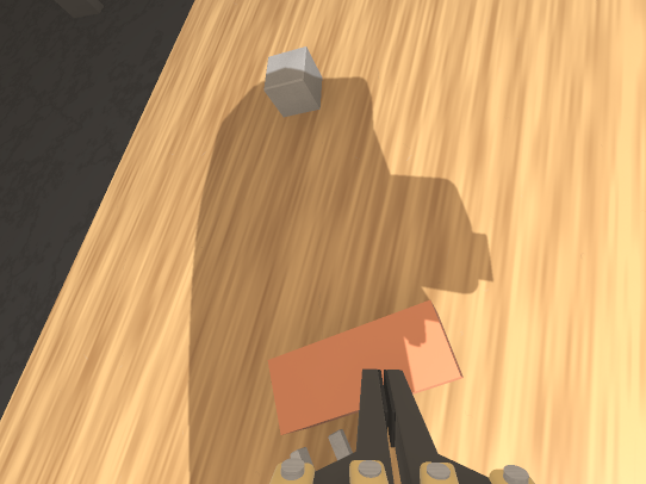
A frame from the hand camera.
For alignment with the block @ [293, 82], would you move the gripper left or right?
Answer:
The block @ [293, 82]? left.
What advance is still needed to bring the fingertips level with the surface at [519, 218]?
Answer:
Roughly 52 mm.
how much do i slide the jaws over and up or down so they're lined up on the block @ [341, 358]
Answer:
16 mm left and 1 mm up should do it.
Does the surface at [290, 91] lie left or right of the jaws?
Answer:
The answer is left.
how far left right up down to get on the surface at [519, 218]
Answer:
Roughly 71 mm right and 62 mm up.
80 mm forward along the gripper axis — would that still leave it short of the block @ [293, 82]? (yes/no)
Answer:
Yes.
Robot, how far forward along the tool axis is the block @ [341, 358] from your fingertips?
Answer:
It's 23 mm.
